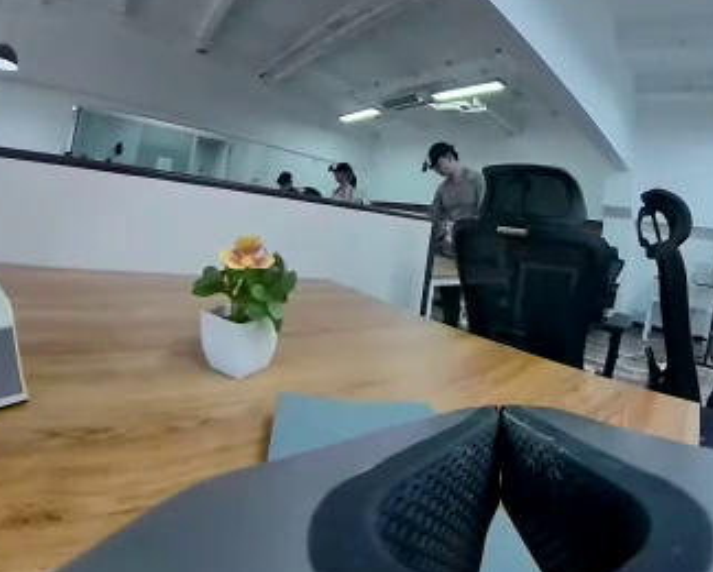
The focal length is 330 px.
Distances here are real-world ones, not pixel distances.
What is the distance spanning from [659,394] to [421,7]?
4.166m

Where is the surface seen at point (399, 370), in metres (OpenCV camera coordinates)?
(0.055, 0.117, 0.461)

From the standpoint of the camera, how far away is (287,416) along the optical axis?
0.307m

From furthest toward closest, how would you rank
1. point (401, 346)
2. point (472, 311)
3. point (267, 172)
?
point (267, 172) → point (472, 311) → point (401, 346)

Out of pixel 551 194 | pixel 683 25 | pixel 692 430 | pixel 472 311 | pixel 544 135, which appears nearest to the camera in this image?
pixel 692 430

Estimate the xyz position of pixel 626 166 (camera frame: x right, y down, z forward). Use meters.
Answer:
(3.130, -1.452, 2.914)

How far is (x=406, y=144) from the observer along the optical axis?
18.388 ft

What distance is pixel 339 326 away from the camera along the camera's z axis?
63.5cm

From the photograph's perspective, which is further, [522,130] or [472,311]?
[522,130]

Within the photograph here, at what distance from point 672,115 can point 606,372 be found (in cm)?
405.8

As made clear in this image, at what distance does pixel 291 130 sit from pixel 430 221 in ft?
17.072

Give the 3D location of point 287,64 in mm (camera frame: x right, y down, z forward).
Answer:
(-1316, -3379, 4883)

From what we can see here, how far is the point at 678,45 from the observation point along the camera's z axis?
1.721 m

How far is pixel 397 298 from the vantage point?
1298 mm

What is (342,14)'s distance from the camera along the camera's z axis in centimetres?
347.1

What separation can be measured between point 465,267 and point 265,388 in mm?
804

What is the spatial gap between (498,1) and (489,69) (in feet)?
9.147

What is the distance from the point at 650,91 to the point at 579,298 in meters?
4.098

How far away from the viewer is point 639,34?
1.985 m

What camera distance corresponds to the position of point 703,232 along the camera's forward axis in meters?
2.358

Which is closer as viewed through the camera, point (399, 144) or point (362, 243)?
point (362, 243)

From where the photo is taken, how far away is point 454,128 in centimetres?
511.1

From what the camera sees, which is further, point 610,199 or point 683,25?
point 610,199
